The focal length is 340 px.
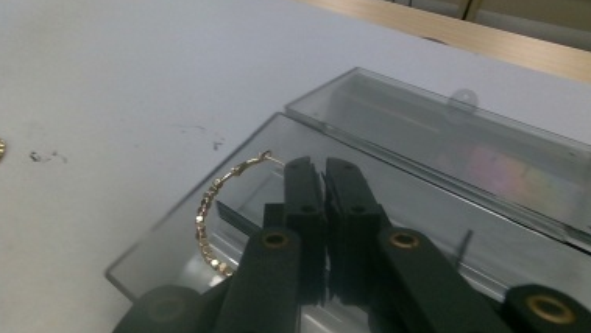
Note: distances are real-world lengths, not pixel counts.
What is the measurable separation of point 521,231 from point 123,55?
0.344 meters

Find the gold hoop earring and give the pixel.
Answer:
(211, 212)

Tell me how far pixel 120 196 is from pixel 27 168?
78mm

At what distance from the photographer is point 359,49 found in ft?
1.058

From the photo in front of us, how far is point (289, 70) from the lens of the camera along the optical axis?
0.992 ft

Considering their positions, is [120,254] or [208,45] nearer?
[120,254]

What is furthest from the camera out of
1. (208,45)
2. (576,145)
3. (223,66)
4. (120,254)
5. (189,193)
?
(208,45)

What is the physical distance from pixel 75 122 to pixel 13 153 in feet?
0.151

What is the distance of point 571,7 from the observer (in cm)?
110.1

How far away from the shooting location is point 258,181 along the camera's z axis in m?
0.220

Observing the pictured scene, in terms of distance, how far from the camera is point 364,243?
0.252 ft

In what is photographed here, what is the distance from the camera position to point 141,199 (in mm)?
213

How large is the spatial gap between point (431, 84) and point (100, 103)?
10.87 inches

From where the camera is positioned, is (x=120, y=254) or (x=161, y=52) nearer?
(x=120, y=254)

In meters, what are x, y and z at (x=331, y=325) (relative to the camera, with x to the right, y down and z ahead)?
(0.017, 0.077, 0.164)

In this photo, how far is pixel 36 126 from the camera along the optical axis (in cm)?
25.8

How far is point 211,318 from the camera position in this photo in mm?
58

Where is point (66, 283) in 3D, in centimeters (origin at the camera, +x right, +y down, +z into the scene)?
(-12.3, 6.3, 17.8)
